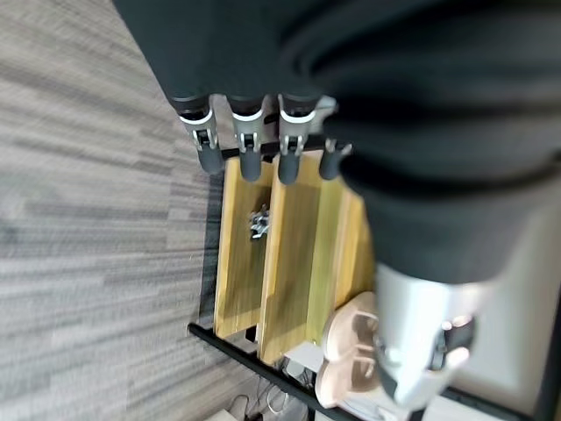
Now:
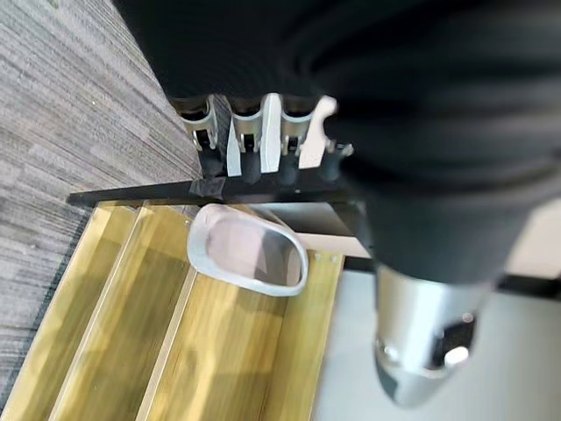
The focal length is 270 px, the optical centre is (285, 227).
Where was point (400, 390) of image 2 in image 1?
on the gripper
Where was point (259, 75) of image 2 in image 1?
on the gripper
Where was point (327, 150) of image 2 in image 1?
on the gripper
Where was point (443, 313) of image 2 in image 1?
on the gripper
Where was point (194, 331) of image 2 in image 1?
[341, 227]
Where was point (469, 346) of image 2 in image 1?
on the gripper
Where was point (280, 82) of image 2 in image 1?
on the gripper
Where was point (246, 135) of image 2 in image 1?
on the gripper
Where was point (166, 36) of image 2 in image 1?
on the gripper
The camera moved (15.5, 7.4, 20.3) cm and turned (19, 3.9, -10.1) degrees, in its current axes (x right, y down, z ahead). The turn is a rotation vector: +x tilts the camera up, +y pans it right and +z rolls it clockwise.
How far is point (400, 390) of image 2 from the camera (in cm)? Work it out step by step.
Match in image 1: it moves with the camera, so can't triangulate
Depth ≈ 7.8 cm
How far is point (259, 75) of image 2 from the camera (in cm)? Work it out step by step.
Match in image 1: it moves with the camera, so can't triangulate
Depth ≈ 6.9 cm
